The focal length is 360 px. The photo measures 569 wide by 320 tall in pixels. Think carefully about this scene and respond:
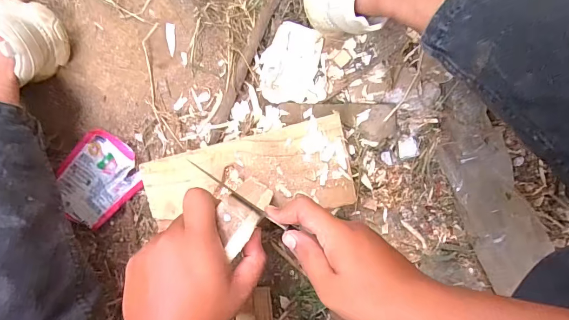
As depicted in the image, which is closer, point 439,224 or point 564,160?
point 564,160

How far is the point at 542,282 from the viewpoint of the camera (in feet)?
1.057

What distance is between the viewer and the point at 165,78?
51.2cm

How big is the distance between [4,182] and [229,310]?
0.265m

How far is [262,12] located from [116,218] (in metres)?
0.369

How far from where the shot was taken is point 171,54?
0.510m

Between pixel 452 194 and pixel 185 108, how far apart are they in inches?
15.61

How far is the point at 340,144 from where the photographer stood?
45.8cm

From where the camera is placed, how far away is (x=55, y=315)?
1.141ft

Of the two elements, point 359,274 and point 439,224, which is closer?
point 359,274

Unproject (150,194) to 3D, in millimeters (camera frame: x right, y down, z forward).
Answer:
(-176, 46, 478)

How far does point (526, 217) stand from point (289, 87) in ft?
1.218

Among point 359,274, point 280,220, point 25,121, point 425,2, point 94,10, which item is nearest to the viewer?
point 359,274

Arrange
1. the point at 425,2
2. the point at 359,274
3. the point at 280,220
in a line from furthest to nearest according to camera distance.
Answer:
1. the point at 425,2
2. the point at 280,220
3. the point at 359,274

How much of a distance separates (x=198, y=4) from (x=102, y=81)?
6.79 inches

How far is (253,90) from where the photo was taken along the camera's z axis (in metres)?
0.524

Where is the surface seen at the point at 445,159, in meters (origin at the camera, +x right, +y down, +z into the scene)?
(0.222, -0.001, 0.500)

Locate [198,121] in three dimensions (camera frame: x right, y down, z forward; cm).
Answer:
(-12.4, -5.6, 52.3)

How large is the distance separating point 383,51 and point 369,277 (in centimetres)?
34.7

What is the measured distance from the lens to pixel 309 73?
508mm

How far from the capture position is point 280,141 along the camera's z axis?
1.525 ft

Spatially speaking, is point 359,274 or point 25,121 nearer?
point 359,274

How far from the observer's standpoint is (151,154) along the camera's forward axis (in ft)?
1.744
